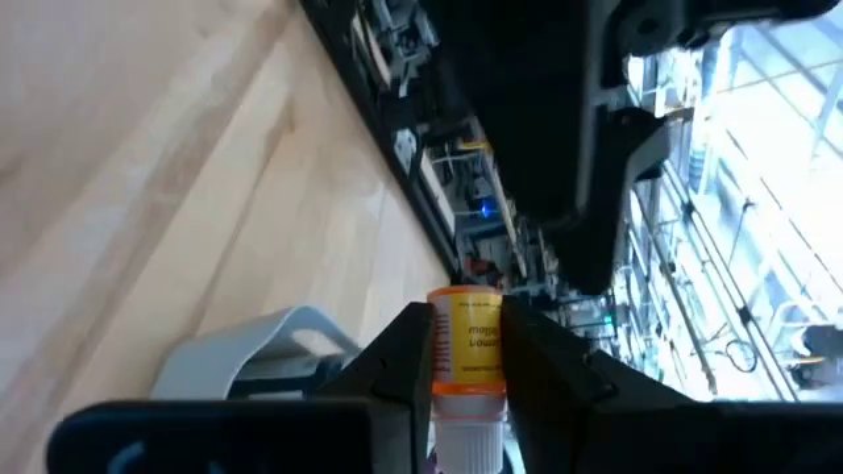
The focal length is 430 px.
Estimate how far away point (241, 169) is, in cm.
31.6
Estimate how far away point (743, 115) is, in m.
3.655
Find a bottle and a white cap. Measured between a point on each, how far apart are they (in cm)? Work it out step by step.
Bottle: pixel (469, 383), depth ≈ 8.8 cm
White cap: pixel (469, 440), depth ≈ 8.4 cm
Offset in the image plane ≈ 1.0 cm
Depth offset = 8.8 − 8.4 = 0.4 cm
Total distance = √(offset in the image plane² + depth offset²) = √(1.0² + 0.4²) = 1.1 cm
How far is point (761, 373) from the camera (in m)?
3.331
